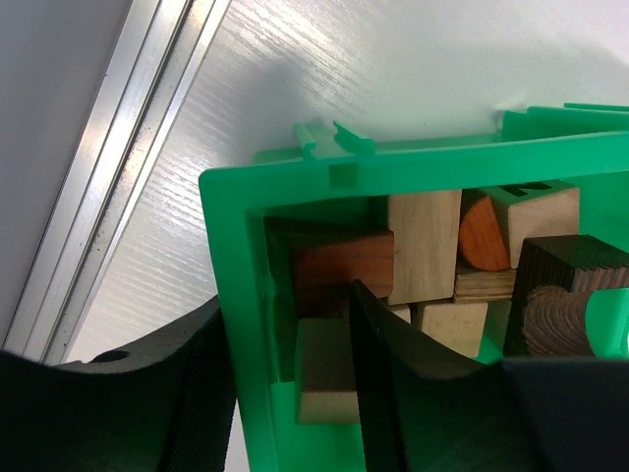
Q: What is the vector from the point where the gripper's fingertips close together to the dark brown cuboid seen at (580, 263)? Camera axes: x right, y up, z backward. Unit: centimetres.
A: 10.1, 0.9, 1.4
